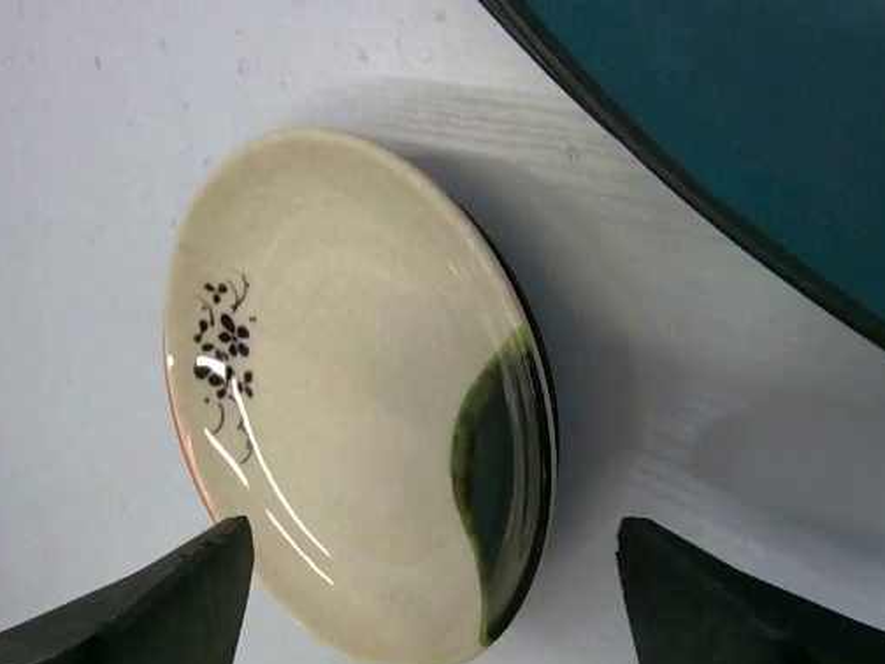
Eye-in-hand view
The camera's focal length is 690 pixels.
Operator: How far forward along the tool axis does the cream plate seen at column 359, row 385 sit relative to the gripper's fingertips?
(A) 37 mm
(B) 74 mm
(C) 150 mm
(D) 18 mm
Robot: B
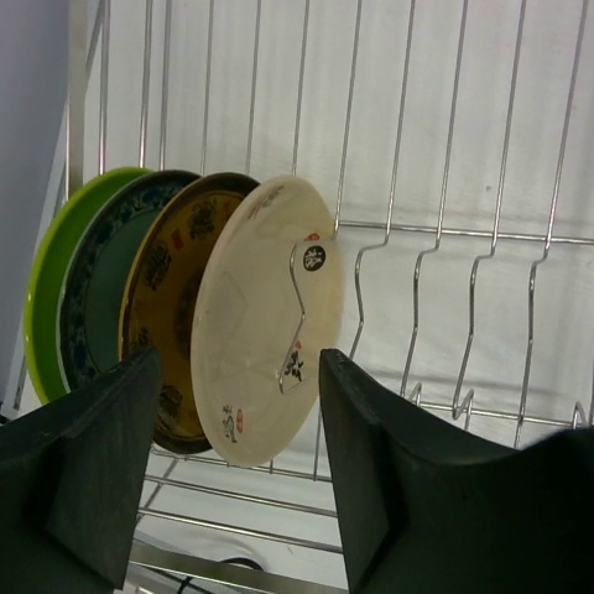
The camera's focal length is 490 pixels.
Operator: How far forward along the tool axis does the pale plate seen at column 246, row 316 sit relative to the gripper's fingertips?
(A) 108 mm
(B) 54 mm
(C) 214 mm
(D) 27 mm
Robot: B
